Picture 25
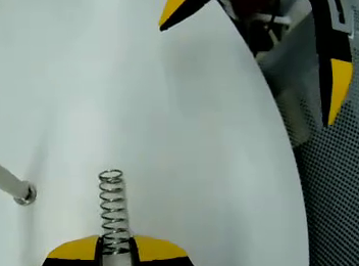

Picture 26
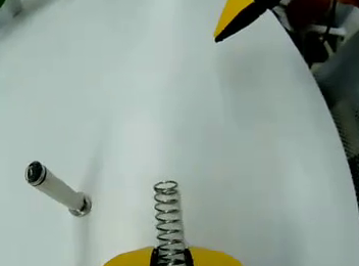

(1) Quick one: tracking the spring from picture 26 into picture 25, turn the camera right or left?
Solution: left
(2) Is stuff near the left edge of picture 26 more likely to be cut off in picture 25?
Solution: yes
